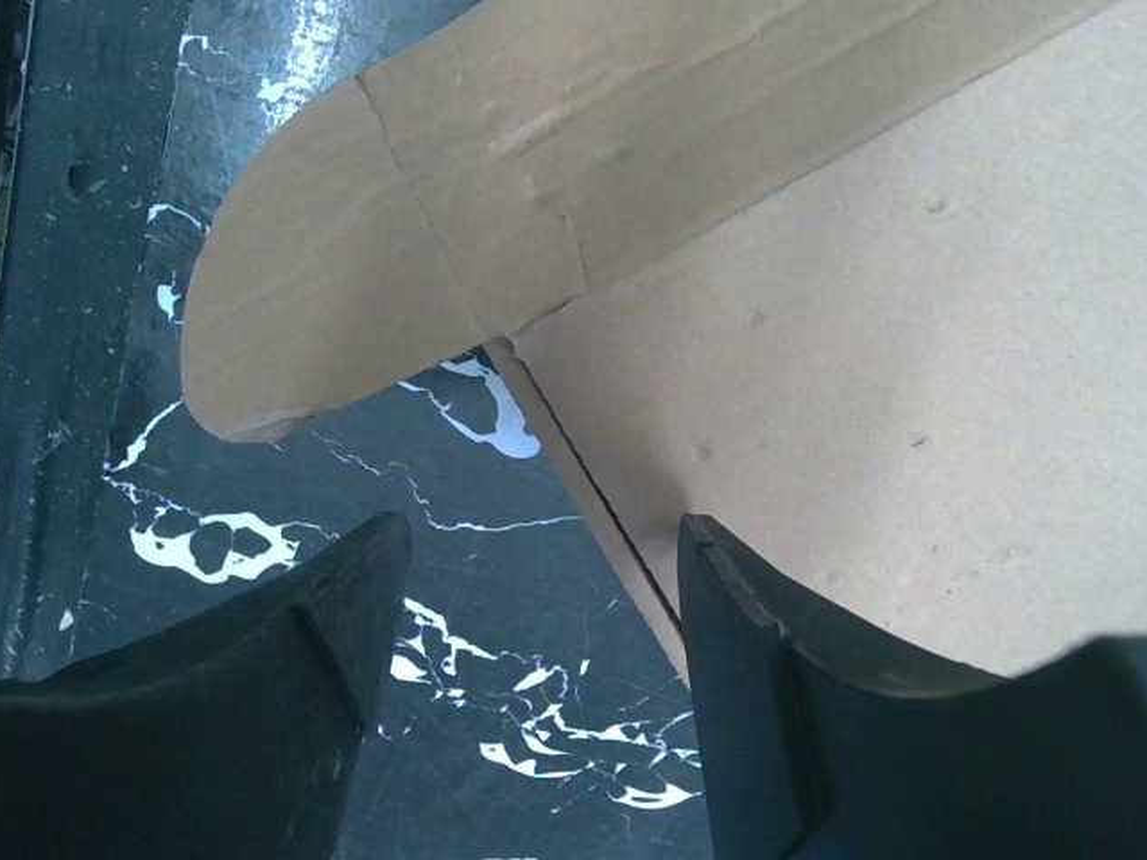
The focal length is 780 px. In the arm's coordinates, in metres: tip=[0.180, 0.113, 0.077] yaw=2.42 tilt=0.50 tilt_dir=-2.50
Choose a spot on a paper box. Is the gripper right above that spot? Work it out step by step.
Paper box: pixel (983, 359)
Spot straight below the gripper: (518, 410)
Error right in the image: about 0.086 m
Error up in the image: about 0.031 m
Image right, in the arm's axes = (cos(yaw), sin(yaw)) = (cos(2.42), sin(2.42)) = (-0.751, 0.661)
Image up, in the arm's axes = (-sin(yaw), cos(yaw)) = (-0.661, -0.751)
Move = error right * image right + error up * image up = 0.086 * (-0.751, 0.661) + 0.031 * (-0.661, -0.751) = (-0.085, 0.034) m
New position = tip + move = (0.180, 0.113) + (-0.085, 0.034) = (0.095, 0.147) m
Length of the move = sqrt((-0.085)^2 + 0.034^2) = 0.092 m
Lined up (within 0.02 m)? 0.092 >= 0.02, so no
